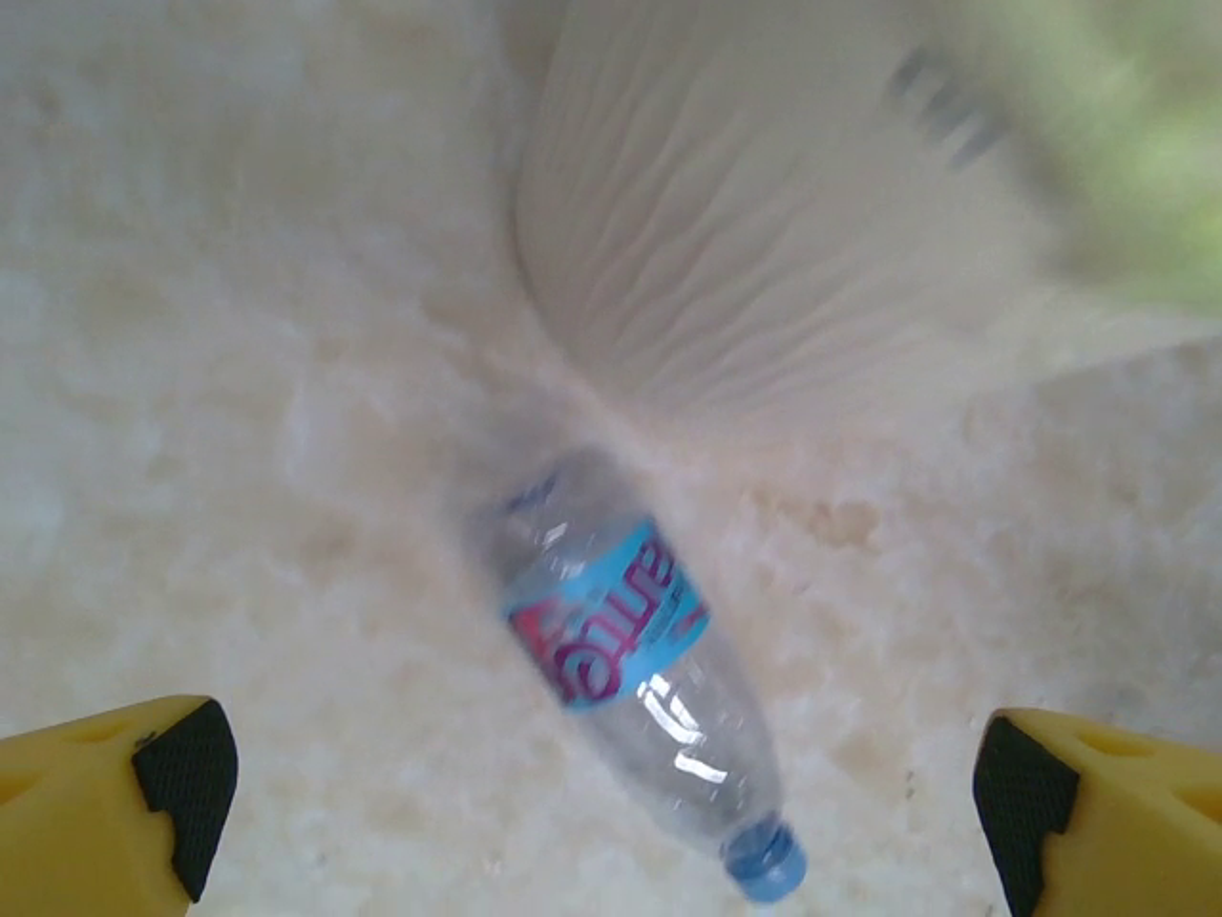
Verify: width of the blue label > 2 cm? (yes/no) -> Yes.
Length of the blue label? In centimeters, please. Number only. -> 6.3
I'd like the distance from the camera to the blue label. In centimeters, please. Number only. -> 26.8
